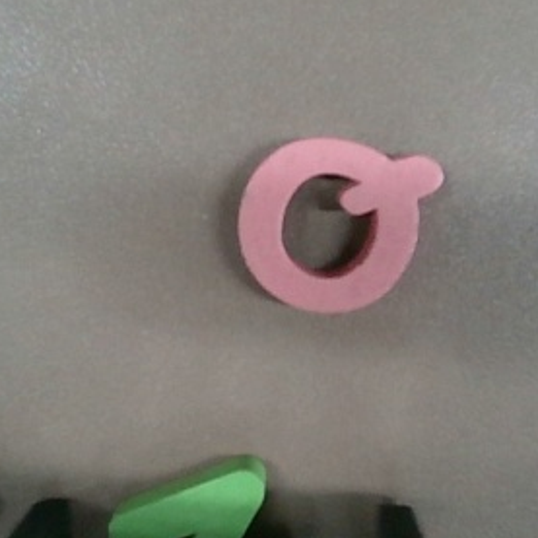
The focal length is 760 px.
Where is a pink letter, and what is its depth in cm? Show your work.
Pixel: (385, 189)
Edge pixels: (242, 207), (415, 244)
Size in pixels = √((415 - 242)² + (244 - 207)²) = 177 px
Physical size ≈ 3.2 cm
Distance = focal length · physical size / size in pixels = 760 · 3.2 / 177 = 13.7 cm
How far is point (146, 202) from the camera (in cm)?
14.4
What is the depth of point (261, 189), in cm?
13.6
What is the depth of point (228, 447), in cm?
15.2
